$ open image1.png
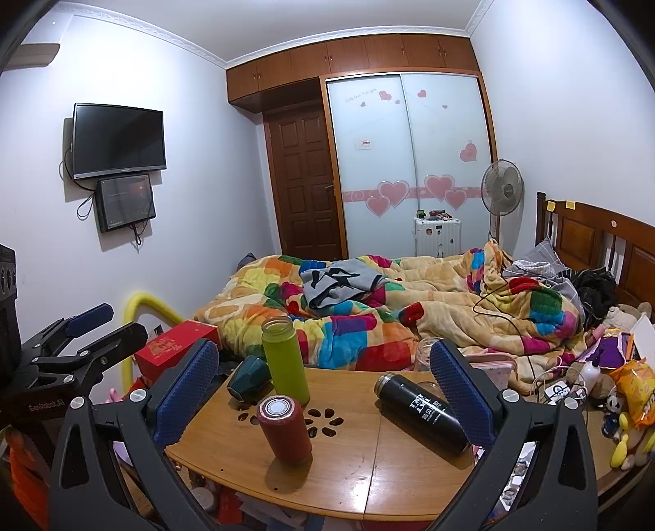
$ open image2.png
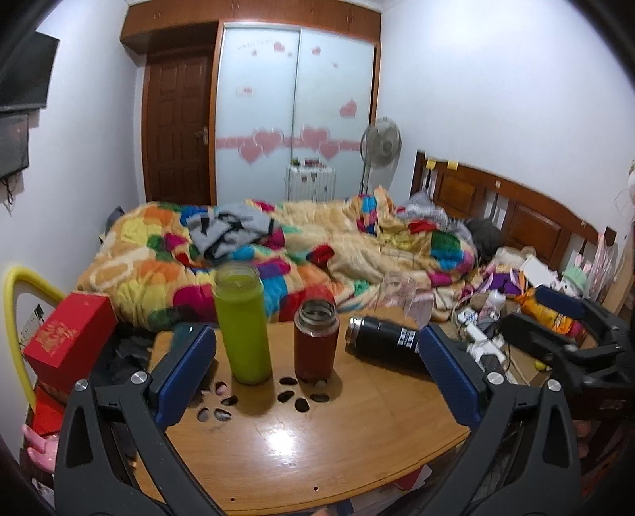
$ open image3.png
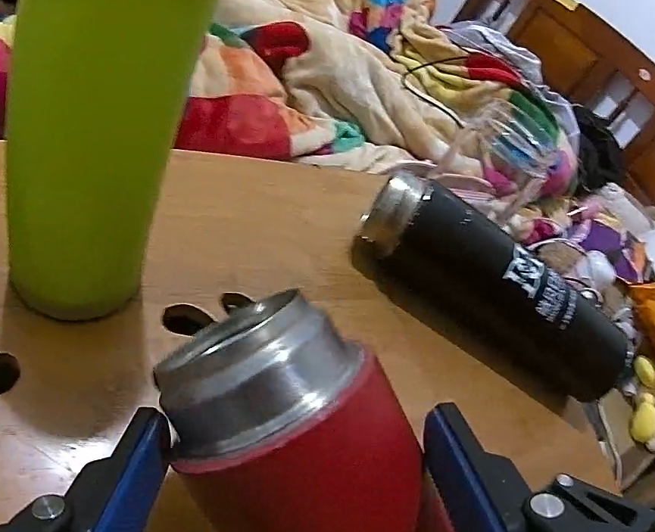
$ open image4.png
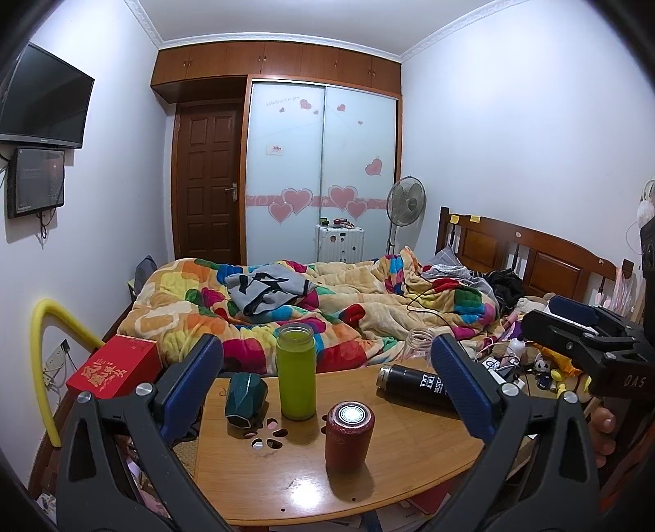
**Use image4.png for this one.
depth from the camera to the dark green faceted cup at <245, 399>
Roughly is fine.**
~36 centimetres.

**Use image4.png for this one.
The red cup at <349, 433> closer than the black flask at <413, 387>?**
Yes.

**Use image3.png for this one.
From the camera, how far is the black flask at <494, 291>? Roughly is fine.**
~27 centimetres.

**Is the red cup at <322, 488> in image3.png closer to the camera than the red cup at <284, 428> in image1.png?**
Yes.

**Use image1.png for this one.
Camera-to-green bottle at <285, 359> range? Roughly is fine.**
~40 centimetres.

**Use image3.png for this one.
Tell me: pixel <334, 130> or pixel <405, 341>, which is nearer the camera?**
Pixel <405, 341>.

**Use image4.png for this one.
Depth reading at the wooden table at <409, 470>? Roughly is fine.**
~28 centimetres.

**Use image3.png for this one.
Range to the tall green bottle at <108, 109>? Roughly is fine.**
~12 centimetres.

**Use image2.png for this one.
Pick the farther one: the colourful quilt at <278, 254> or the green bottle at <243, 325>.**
The colourful quilt.

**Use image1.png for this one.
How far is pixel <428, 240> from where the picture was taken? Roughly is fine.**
~179 centimetres.

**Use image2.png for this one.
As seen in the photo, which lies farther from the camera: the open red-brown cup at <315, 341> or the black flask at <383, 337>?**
The black flask.

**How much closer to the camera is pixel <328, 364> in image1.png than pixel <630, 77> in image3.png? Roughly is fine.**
36 centimetres.

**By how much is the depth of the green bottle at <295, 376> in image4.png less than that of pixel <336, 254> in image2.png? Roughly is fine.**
42 centimetres.

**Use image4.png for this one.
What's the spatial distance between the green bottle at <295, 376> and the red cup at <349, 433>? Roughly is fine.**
~14 centimetres.

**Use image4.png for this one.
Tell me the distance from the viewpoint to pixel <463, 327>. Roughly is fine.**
~89 centimetres.

